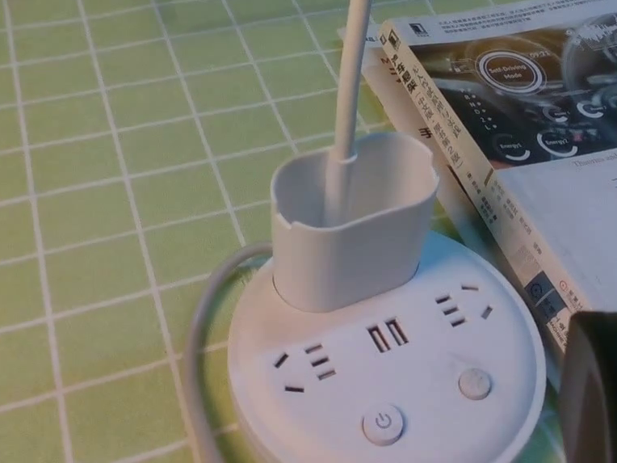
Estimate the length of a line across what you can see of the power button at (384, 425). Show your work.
Real size ≈ 1.5 cm
Opposite edges: (363, 425), (403, 425)
Apparent size = 403 - 363 = 40 px
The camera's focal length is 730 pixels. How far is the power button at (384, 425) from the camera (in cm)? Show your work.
Depth = focal length · real size / apparent size = 730 · 1.5 / 40 = 27.4 cm
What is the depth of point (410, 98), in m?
0.452
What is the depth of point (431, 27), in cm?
45.2
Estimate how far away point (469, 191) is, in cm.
38.5
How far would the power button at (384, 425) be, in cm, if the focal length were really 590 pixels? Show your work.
Depth = focal length · real size / apparent size = 590 · 1.5 / 40 = 22.1 cm
